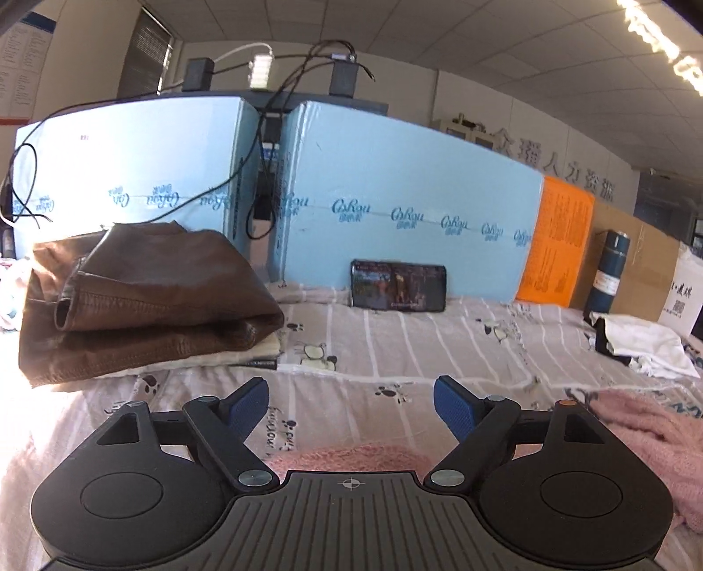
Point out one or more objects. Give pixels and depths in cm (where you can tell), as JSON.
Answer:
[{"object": "phone", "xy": [399, 286], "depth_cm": 48.8}, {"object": "orange sheet", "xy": [556, 242], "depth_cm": 63.7}, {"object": "blue bottle", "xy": [608, 272], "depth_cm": 59.0}, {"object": "white garment", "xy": [641, 346]}, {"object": "folded brown leather garment", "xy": [145, 299], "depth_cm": 21.3}]

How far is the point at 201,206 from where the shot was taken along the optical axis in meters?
0.396

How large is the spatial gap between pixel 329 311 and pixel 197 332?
0.191 m

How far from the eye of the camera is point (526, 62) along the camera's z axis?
97.03 inches

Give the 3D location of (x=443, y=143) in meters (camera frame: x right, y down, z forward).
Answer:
(0.137, -0.241, 0.442)

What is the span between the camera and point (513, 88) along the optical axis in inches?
132.20

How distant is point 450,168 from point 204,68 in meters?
0.441

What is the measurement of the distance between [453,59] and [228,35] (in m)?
2.783

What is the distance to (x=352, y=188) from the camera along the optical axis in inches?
16.85

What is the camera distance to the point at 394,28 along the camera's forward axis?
8.300 ft

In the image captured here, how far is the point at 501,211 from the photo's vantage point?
0.526 m

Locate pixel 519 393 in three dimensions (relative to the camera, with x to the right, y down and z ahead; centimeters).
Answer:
(17.7, 9.7, 30.9)

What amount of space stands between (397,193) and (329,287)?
16.9 cm

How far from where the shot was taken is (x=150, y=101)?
330 millimetres

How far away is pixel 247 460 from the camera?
0.210 feet

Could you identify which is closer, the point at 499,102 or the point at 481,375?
the point at 481,375

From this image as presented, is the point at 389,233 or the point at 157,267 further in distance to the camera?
the point at 389,233

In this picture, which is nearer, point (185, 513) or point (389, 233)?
point (185, 513)
